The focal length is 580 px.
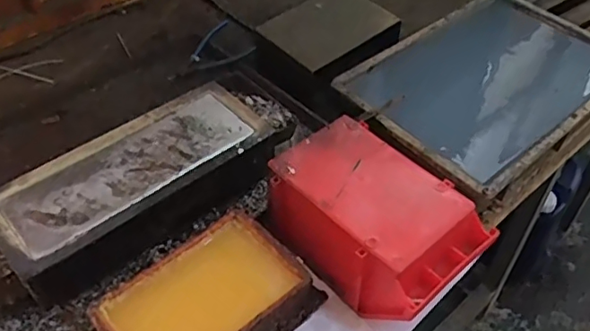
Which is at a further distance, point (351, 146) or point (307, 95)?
point (307, 95)

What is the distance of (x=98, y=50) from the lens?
1.064 metres

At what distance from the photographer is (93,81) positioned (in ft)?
3.075

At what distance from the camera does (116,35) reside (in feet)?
3.572

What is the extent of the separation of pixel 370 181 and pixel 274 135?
168 mm

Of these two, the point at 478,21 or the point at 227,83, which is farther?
the point at 478,21

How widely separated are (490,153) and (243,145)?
76.7cm

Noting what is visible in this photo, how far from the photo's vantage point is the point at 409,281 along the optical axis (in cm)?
60.9

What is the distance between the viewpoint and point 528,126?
1195 millimetres

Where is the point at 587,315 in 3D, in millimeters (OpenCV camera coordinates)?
(794, 406, 1540)

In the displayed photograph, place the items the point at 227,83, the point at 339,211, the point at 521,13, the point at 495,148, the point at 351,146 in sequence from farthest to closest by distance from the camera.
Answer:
the point at 495,148 → the point at 521,13 → the point at 227,83 → the point at 351,146 → the point at 339,211

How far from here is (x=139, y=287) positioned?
62.0 cm

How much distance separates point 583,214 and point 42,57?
1.508 meters

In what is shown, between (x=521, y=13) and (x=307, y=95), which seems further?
(x=521, y=13)

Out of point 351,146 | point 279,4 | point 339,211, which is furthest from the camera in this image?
point 279,4

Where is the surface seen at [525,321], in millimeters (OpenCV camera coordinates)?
(613, 414, 1513)

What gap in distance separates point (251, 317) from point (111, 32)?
0.708m

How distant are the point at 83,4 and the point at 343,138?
675 millimetres

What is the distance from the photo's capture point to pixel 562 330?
4.913 feet

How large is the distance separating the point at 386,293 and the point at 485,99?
74.7 cm

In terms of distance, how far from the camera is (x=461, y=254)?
622 millimetres

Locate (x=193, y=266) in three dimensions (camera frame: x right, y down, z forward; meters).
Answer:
(-0.112, 0.112, 0.643)

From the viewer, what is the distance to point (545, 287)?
1.580m
